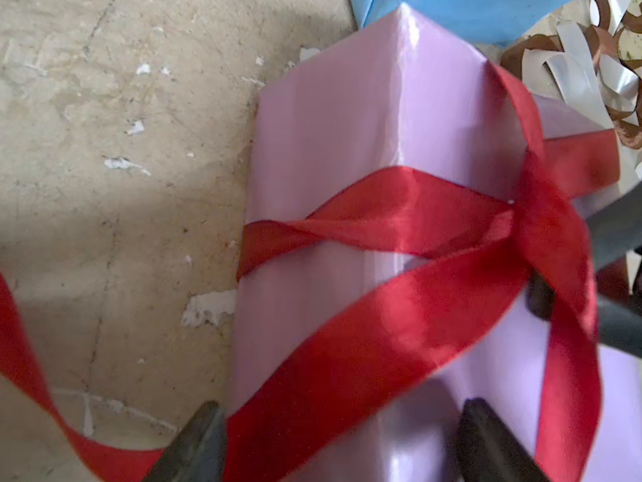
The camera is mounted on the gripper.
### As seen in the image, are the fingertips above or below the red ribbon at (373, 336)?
below

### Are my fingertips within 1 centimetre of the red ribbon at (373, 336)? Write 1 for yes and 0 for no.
0

